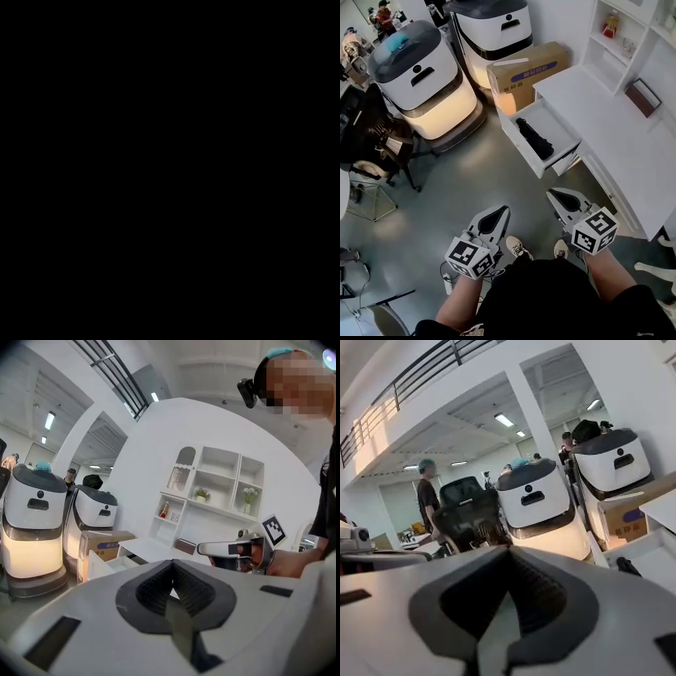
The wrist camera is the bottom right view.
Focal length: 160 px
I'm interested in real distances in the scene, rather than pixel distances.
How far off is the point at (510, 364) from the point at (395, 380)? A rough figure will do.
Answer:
Roughly 2.6 m
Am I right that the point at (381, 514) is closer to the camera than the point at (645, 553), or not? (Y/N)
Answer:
N
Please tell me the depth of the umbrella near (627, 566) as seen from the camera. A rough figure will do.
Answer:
Roughly 0.5 m
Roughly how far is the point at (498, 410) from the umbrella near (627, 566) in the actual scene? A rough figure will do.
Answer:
Roughly 3.9 m
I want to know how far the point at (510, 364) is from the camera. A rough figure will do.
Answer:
Roughly 1.5 m
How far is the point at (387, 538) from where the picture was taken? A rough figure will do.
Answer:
Roughly 4.4 m
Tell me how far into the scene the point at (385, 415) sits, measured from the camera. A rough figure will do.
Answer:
Roughly 2.5 m
